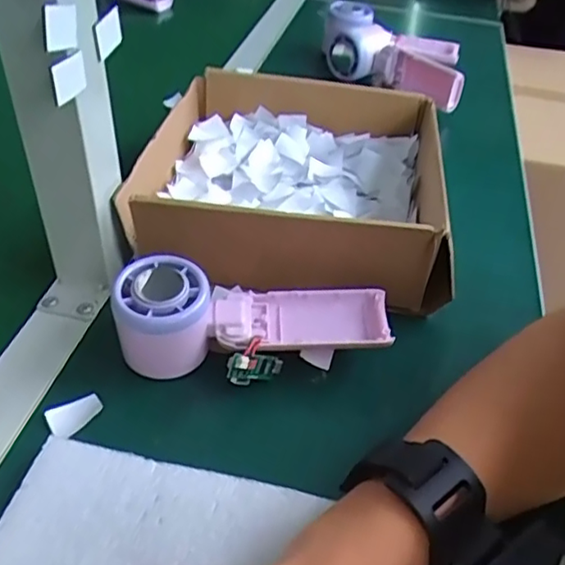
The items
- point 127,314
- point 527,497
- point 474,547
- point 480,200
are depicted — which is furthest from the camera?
point 480,200

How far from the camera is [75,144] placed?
35.5cm

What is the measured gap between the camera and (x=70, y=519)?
29.6 centimetres

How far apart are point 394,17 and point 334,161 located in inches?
24.16

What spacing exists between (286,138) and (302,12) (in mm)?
401

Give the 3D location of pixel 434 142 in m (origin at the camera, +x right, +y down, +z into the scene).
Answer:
(0.121, -0.112, 0.491)

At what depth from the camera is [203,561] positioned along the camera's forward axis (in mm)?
286

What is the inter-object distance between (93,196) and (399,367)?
22.0cm

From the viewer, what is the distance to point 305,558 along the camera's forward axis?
0.797 ft

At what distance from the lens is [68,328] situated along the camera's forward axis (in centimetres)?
40.1

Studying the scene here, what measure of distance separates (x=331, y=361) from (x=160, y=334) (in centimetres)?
10.7

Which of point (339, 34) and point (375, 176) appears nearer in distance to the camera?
point (375, 176)

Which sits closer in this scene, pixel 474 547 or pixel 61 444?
pixel 474 547

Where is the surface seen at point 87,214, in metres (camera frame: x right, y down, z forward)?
(-0.123, -0.043, 0.388)

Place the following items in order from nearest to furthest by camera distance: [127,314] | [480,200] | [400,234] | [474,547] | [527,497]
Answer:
[474,547] → [527,497] → [127,314] → [400,234] → [480,200]

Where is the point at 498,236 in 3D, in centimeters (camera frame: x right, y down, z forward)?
(24.6, -5.2, 69.8)

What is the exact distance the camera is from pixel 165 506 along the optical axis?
0.30 meters

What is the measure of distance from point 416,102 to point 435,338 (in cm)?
21.5

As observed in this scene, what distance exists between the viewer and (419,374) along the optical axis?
39.8 centimetres

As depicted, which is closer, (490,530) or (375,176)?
(490,530)

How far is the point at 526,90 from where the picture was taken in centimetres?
88.2

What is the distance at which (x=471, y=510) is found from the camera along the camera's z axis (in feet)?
0.87

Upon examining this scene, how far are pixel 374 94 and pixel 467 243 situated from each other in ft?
0.87
